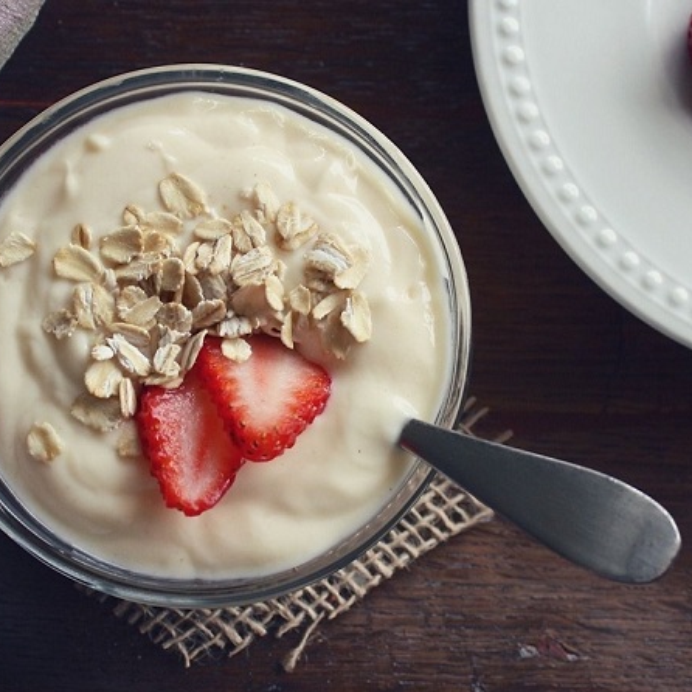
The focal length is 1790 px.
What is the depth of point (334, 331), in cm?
39.1
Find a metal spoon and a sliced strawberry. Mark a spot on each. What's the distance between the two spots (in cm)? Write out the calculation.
Metal spoon: pixel (557, 501), depth ≈ 36.7 cm
Sliced strawberry: pixel (186, 446), depth ≈ 39.0 cm
Difference across the image ≈ 7.9 cm
Depth difference = 39.0 - 36.7 = 2.3 cm
Total distance = sqrt(difference across the image^2 + depth difference^2) = sqrt(7.9^2 + 2.3^2) = 8.2 cm
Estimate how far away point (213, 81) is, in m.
0.417
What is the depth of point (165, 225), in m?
0.396
